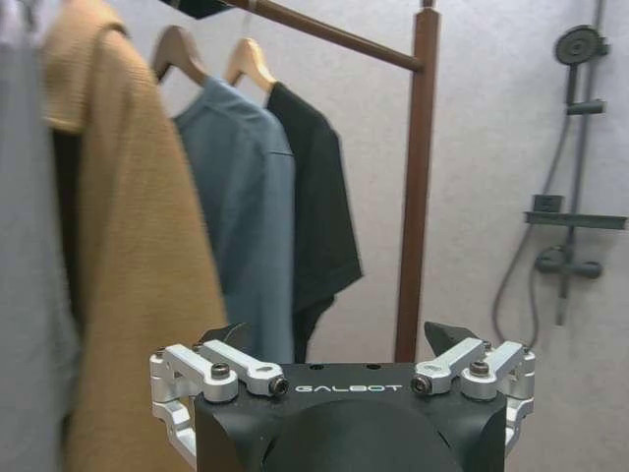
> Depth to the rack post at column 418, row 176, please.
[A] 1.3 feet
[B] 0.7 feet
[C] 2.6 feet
C
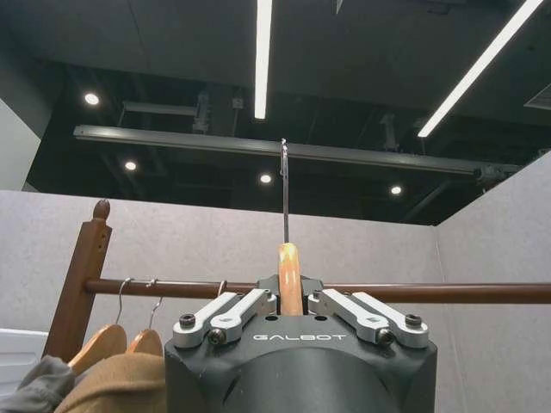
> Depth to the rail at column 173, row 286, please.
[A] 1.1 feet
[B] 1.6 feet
B
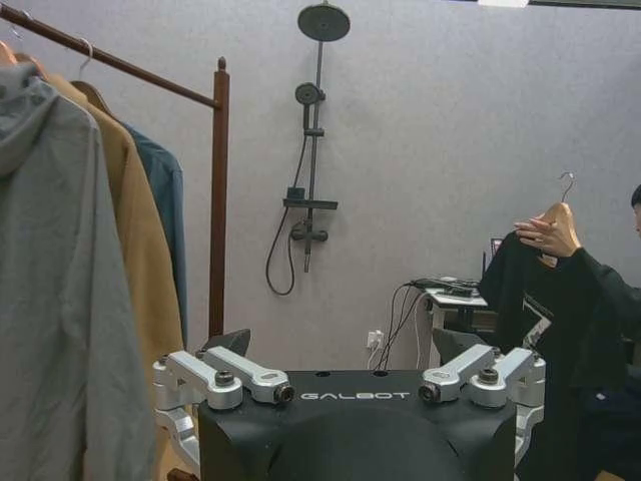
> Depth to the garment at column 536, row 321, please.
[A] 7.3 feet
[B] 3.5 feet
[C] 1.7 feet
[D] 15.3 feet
B
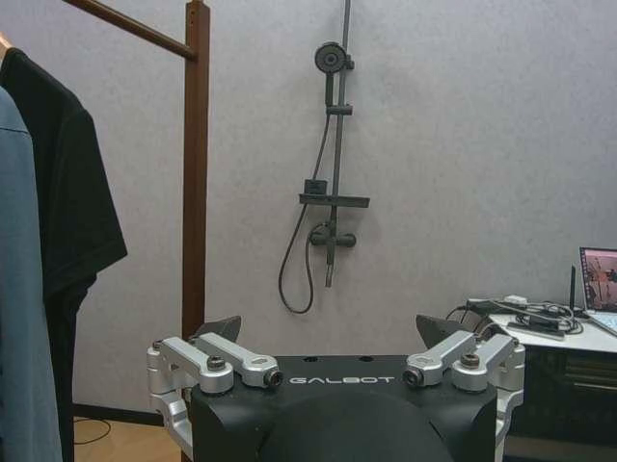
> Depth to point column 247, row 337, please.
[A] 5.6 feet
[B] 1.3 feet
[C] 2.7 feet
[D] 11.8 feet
A
